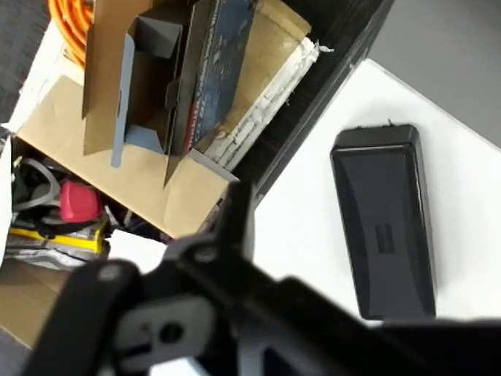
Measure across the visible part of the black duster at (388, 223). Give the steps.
True size ≈ 4.9 cm
Endpoints: (343, 229), (427, 219)
Size in the image = sqrt((427 - 343)^2 + (229 - 219)^2) = 85 px
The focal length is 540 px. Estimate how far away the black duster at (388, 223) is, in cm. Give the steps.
Distance = focal length * true size / size in the image = 540 * 4.9 / 85 = 31.1 cm
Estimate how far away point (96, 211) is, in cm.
118.5
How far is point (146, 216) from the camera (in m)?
1.12
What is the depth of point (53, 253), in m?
1.25
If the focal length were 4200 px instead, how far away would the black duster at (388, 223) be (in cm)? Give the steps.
Distance = focal length * true size / size in the image = 4200 * 4.9 / 85 = 242.1 cm
